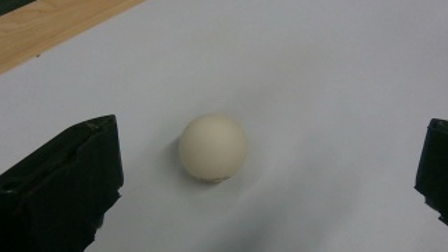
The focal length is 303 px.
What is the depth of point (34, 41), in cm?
27.5
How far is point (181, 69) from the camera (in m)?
0.238
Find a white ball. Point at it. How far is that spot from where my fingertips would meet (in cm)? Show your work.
Where the fingertips would meet: pixel (266, 137), depth ~ 11.4 cm
White ball: pixel (213, 147), depth ~ 16.4 cm
Ahead = object depth - fingertip depth = 16.4 - 11.4 = 5.0 cm
Right of the fingertips ~ -2.4 cm
Down from the fingertips ~ 0.8 cm
Distance = sqrt(ahead**2 + right**2 + down**2) = sqrt(5.0**2 + (-2.4)**2 + 0.8**2) = 5.6 cm
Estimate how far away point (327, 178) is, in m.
0.195
